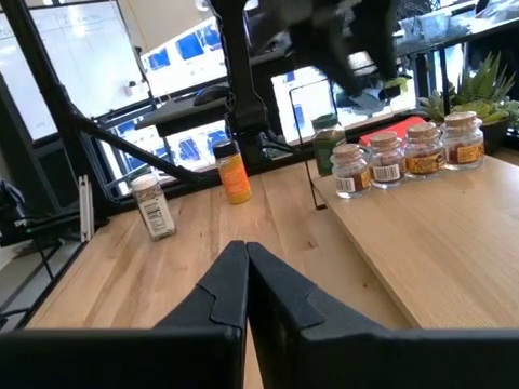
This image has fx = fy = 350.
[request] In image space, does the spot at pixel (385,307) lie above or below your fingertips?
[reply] below
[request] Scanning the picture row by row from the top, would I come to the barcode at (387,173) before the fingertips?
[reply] yep
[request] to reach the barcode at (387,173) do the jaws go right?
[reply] yep
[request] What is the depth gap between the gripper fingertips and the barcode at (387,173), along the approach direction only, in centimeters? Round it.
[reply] 30 centimeters
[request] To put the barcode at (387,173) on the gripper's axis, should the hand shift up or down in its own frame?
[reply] down
